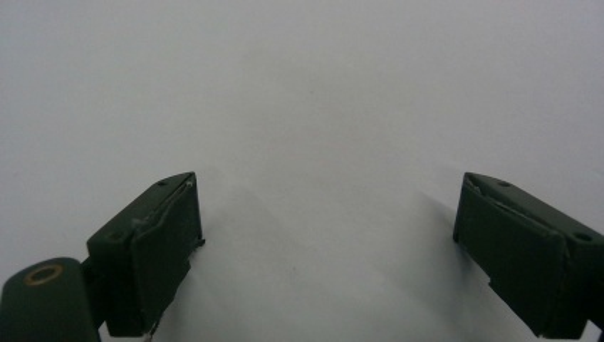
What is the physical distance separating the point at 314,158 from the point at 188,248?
56 millimetres

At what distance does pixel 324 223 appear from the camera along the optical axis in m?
0.106

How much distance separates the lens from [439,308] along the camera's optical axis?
9.4 cm

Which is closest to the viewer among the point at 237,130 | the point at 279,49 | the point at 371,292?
the point at 371,292

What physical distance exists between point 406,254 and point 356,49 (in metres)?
0.096

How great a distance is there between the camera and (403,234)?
10.4cm

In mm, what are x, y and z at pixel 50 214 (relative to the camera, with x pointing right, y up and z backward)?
(-88, -15, -107)

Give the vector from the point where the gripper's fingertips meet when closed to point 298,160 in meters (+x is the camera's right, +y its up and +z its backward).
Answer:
(-0.010, 0.010, -0.005)

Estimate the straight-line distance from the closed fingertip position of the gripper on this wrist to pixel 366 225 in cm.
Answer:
1.9

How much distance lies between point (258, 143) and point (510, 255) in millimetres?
87

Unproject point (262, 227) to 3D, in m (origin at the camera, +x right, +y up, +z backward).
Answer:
(-0.013, -0.019, -0.105)

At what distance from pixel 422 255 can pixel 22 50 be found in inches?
7.69

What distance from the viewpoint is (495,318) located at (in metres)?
0.093

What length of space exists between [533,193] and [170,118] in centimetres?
14.2

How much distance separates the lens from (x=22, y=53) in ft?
0.471

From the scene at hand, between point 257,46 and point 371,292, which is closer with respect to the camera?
point 371,292

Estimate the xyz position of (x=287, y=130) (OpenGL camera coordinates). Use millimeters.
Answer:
(-6, 16, -124)

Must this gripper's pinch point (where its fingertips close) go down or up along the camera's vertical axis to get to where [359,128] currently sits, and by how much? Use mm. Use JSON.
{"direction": "up", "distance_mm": 23}

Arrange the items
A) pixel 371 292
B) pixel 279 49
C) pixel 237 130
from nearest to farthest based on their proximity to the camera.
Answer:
1. pixel 371 292
2. pixel 237 130
3. pixel 279 49

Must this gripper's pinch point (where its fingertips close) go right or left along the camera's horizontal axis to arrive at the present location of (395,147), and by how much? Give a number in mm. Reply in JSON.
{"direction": "right", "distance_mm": 28}

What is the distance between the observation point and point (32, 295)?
0.168ft

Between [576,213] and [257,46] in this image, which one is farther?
[257,46]

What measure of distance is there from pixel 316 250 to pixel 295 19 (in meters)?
0.116

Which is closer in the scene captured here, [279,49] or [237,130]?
[237,130]

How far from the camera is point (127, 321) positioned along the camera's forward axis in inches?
2.40

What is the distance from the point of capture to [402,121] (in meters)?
0.126

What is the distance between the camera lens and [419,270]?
9.9cm
